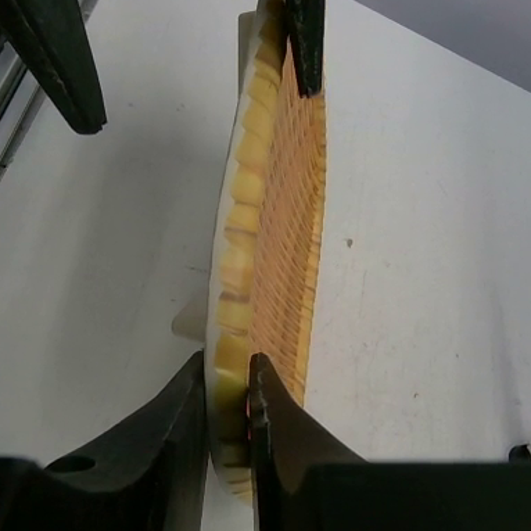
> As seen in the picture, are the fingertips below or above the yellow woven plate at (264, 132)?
below
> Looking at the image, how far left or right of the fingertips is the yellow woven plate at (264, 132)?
right by 0.3 inches
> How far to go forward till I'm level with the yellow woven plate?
1.2 inches
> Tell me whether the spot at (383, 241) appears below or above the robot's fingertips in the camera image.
above
